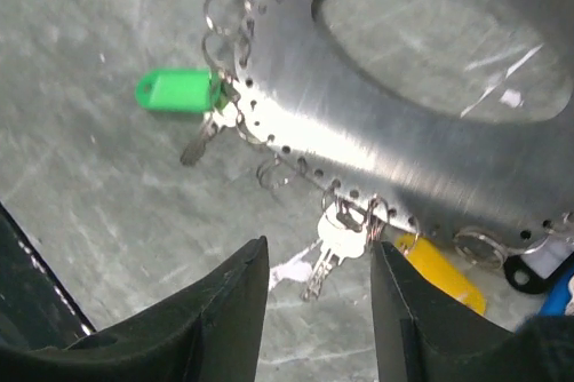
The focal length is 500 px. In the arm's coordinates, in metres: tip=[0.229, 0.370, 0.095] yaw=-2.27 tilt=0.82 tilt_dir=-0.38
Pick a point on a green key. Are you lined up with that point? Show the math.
Green key: at (177, 89)
Going straight down, the gripper lands at: (386, 212)
Gap right in the image ≈ -0.099 m
Gap up in the image ≈ 0.058 m
Image right, in the arm's axes = (cos(yaw), sin(yaw)) = (cos(-2.27), sin(-2.27)) = (-0.644, -0.765)
Image up, in the arm's axes = (-sin(yaw), cos(yaw)) = (0.765, -0.644)
Move = gap right * image right + gap up * image up = -0.099 * (-0.644, -0.765) + 0.058 * (0.765, -0.644) = (0.108, 0.038) m
Target = tip + move = (0.229, 0.370) + (0.108, 0.038) = (0.337, 0.408) m
Length of the move = sqrt(0.108^2 + 0.038^2) = 0.114 m
Lined up (within 0.02 m)? 0.114 >= 0.02, so no
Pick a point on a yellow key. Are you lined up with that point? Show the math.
Yellow key: at (420, 249)
Going straight down, the gripper lands at: (386, 212)
Gap right in the image ≈ 0.018 m
Gap up in the image ≈ -0.014 m
Image right, in the arm's axes = (cos(yaw), sin(yaw)) = (cos(-2.27), sin(-2.27)) = (-0.644, -0.765)
Image up, in the arm's axes = (-sin(yaw), cos(yaw)) = (0.765, -0.644)
Move = gap right * image right + gap up * image up = 0.018 * (-0.644, -0.765) + (-0.014) * (0.765, -0.644) = (-0.022, -0.005) m
Target = tip + move = (0.229, 0.370) + (-0.022, -0.005) = (0.207, 0.365) m
Length of the move = sqrt((-0.022)^2 + (-0.005)^2) = 0.023 m
Lined up (within 0.02 m)? 0.023 >= 0.02, so no
